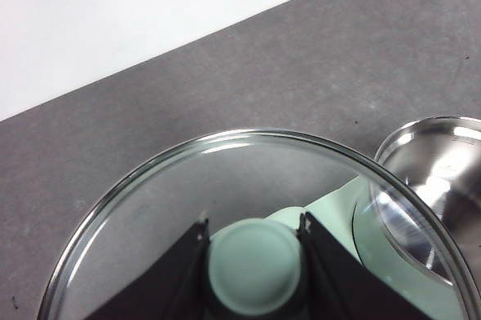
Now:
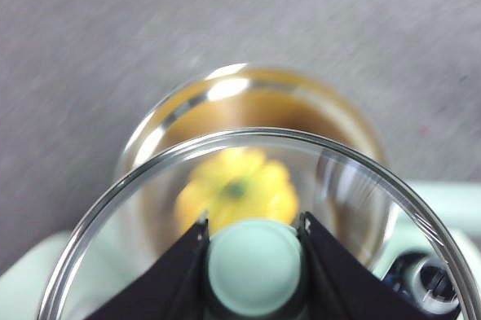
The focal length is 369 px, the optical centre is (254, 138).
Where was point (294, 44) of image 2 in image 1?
[462, 108]
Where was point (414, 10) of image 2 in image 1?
out of view
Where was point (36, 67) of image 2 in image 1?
[250, 88]
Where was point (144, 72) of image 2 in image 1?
[332, 107]
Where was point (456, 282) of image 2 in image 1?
moved
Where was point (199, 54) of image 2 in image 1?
[377, 100]
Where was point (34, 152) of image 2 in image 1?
hidden
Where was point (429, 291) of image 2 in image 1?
out of view
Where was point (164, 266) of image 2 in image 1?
on the gripper
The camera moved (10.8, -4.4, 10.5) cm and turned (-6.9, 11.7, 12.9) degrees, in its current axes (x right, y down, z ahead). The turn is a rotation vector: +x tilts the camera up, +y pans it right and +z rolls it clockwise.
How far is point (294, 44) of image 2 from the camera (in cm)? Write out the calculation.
Match in image 1: (462, 108)
Lens distortion: small
Without the rotation = (462, 108) rotated by (6.9, -11.7, -12.9) degrees = (360, 32)
Disparity in x = 360 − 294 = 66 px
Pixels from centre = 360 − 254 = 106 px
Depth = (focal length × move right − pixels from centre × move ahead) ÷ disparity = (369 × 10.8 − 106 × 10.5) ÷ 66 = (3985.2 − 1113) ÷ 66 = 2872.2 ÷ 66 = 43.5 cm
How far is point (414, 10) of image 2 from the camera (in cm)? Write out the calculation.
Match in image 1: out of view, so can't triangulate
Estimated depth ≈ 47.1 cm
